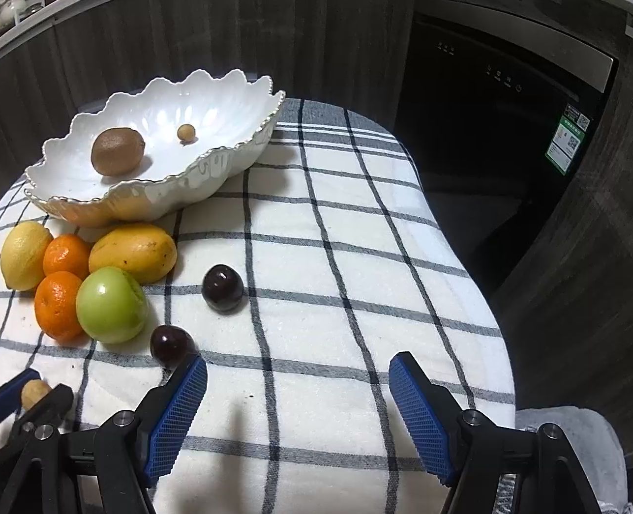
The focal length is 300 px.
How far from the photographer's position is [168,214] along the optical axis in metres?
0.25

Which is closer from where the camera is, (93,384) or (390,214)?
(93,384)

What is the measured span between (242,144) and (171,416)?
19.6 centimetres

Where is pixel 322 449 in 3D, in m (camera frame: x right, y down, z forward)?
(0.005, 0.100, 0.134)

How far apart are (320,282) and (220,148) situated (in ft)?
0.38

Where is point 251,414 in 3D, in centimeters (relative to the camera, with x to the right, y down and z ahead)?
(-3.4, 8.5, 14.5)

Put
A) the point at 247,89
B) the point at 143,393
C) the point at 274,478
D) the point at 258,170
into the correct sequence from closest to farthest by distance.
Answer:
the point at 274,478 < the point at 143,393 < the point at 258,170 < the point at 247,89

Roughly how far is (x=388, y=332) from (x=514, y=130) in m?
0.39

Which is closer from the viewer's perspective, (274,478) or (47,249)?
(274,478)

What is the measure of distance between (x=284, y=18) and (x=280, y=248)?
713mm

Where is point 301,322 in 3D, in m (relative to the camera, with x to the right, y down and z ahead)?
(-0.009, 0.041, 0.186)

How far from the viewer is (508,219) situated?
0.41 meters

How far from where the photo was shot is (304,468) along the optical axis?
127mm

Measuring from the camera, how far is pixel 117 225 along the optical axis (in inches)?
7.79

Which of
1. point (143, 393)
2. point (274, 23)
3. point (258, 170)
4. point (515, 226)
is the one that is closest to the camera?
point (143, 393)

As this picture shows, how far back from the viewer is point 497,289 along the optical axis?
0.45m

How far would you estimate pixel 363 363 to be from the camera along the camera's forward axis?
0.17m

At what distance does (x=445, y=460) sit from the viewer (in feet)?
0.20

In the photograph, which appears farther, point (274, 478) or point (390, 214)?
point (390, 214)

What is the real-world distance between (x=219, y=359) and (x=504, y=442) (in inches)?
6.02

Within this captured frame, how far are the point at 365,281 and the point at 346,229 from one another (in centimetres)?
5.3

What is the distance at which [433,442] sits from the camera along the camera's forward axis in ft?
0.23

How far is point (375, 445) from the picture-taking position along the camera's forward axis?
13.7cm
